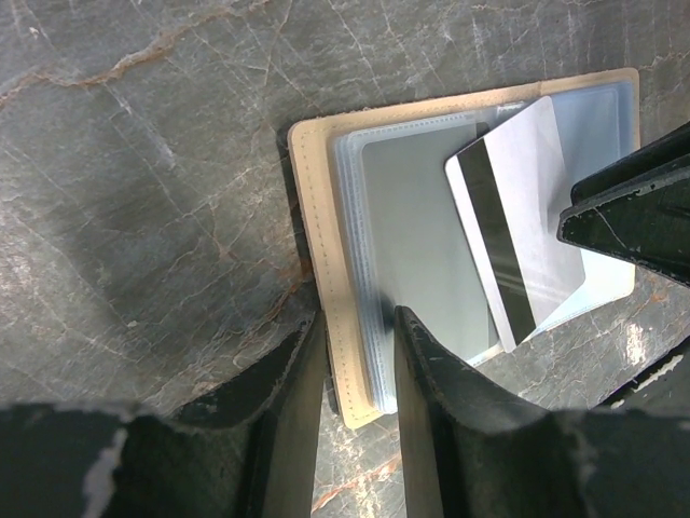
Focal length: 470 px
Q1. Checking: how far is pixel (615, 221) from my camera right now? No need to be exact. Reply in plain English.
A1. Pixel (615, 221) sits 16 centimeters from the camera.

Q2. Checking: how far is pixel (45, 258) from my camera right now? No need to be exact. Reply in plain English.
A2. Pixel (45, 258) sits 12 centimeters from the camera.

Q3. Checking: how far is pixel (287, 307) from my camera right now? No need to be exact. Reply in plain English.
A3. Pixel (287, 307) sits 15 centimeters from the camera.

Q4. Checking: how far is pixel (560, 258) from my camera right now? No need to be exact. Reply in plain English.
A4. Pixel (560, 258) sits 19 centimeters from the camera.

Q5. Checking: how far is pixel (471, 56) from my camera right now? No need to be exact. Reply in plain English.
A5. Pixel (471, 56) sits 16 centimeters from the camera.

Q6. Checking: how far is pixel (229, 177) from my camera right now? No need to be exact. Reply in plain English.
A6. Pixel (229, 177) sits 13 centimeters from the camera.

